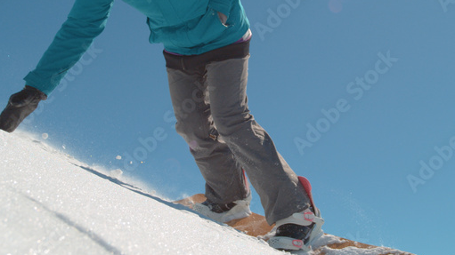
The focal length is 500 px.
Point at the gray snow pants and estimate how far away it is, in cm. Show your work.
Pixel: (229, 132)
Edges: (186, 56), (279, 219)
Apparent size = sqrt((279 - 186)^2 + (219 - 56)^2) = 188 px
Actual size ≈ 75.3 cm
Depth = focal length * actual size / apparent size = 500 * 75.3 / 188 = 200.3 cm
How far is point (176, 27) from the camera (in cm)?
205.8
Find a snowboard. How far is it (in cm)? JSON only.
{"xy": [335, 251], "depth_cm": 222.3}
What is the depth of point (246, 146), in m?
1.92
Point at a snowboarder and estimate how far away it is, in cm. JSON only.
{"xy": [189, 52], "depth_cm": 211.1}
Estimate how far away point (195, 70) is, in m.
2.12
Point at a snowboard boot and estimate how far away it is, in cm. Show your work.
Pixel: (298, 226)
Edges: (284, 249), (312, 189)
Apparent size = sqrt((312 - 284)^2 + (249 - 189)^2) = 66 px
Actual size ≈ 24.0 cm
Depth = focal length * actual size / apparent size = 500 * 24.0 / 66 = 181.8 cm
